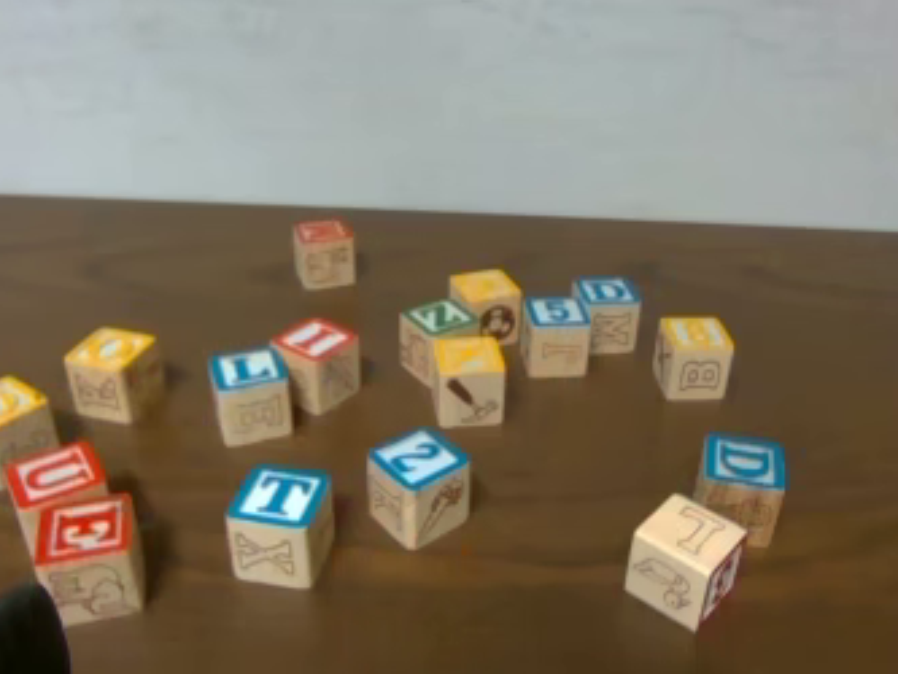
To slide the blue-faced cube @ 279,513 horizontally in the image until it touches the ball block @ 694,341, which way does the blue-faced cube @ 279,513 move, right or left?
right
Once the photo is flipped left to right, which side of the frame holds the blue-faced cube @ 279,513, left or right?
right
